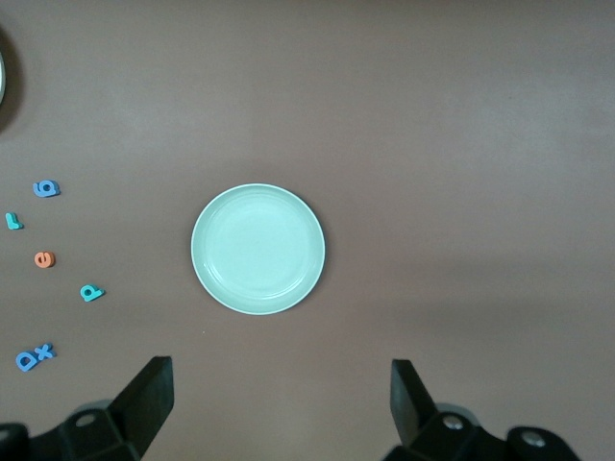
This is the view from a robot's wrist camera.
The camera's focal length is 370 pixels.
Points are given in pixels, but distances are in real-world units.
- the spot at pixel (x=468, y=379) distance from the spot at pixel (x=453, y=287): 15.8cm
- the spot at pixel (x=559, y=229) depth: 56.3cm
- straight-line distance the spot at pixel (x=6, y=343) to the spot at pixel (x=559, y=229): 90.5cm
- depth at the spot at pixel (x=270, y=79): 53.9cm
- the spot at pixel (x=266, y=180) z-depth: 56.1cm
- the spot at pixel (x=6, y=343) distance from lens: 60.9cm
